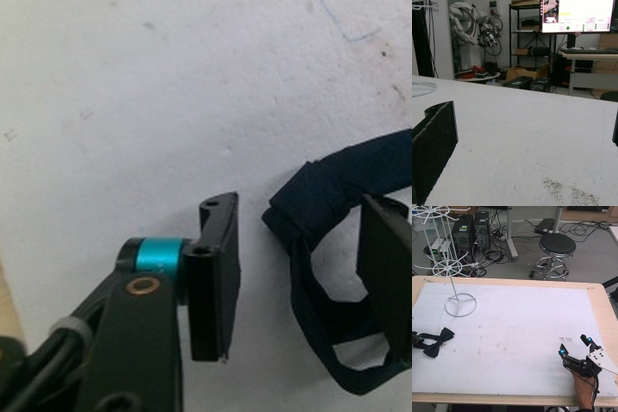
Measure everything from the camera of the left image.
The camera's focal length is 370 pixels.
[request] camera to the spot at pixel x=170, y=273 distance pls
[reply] Approximately 7.7cm
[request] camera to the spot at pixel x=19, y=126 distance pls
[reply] Approximately 14.2cm
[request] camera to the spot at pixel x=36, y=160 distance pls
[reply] Approximately 13.8cm
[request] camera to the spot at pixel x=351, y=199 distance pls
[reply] Approximately 11.0cm
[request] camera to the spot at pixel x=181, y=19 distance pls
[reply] Approximately 14.1cm
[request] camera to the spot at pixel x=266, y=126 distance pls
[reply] Approximately 12.7cm
